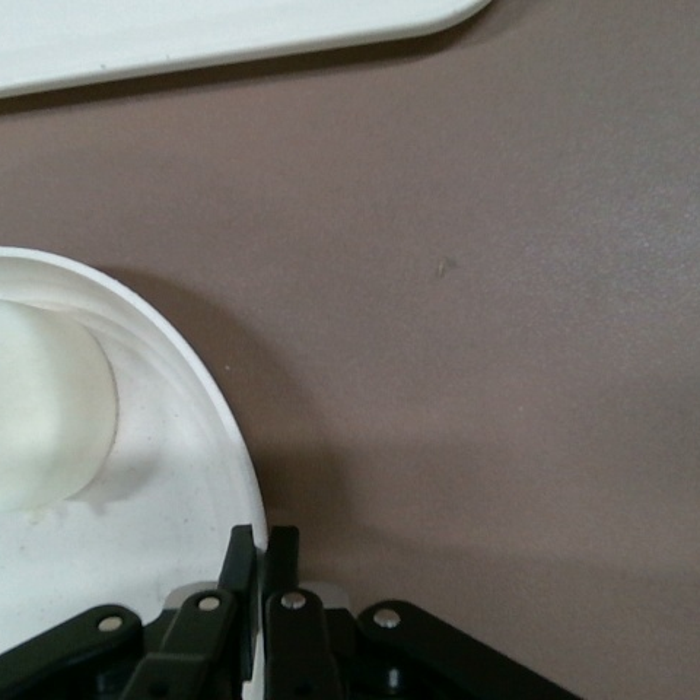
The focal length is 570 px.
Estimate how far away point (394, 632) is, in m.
0.10
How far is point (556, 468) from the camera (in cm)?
15.7
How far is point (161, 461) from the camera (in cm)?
17.9
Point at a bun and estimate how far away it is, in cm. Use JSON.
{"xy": [16, 401], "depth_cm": 15.7}
